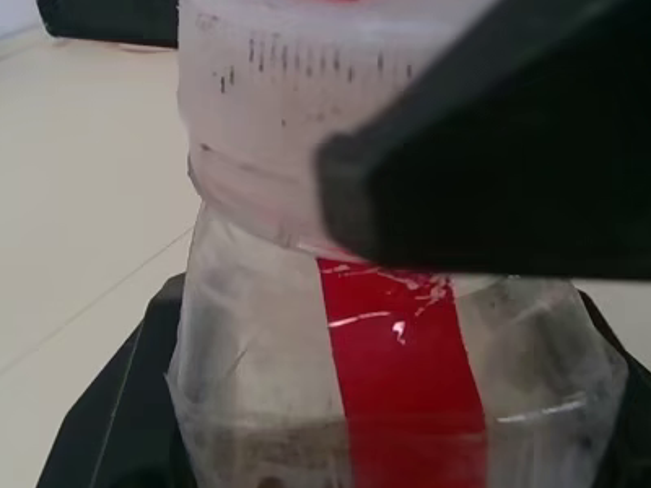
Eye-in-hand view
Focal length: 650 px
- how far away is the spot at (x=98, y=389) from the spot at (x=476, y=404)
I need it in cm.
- approximately 4 centimetres
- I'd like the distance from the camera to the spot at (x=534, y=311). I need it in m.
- approximately 0.07 metres
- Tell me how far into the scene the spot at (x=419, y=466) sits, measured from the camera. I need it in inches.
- approximately 2 inches
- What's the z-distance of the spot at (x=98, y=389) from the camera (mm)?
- approximately 66 millimetres
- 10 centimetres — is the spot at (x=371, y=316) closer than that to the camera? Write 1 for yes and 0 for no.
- 1
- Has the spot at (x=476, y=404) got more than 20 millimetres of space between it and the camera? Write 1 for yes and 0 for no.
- 1
